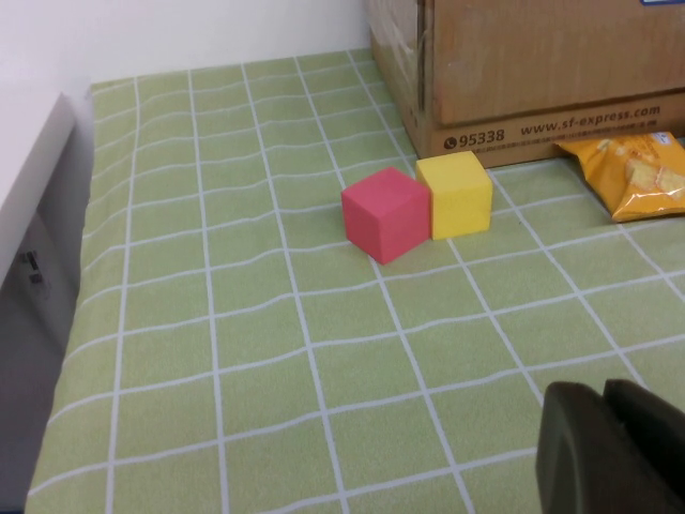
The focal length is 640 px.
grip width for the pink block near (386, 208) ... 59 millimeters
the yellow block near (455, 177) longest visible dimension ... 51 millimeters
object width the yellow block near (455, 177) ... 36 millimeters
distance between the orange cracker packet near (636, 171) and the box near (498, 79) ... 102 millimeters
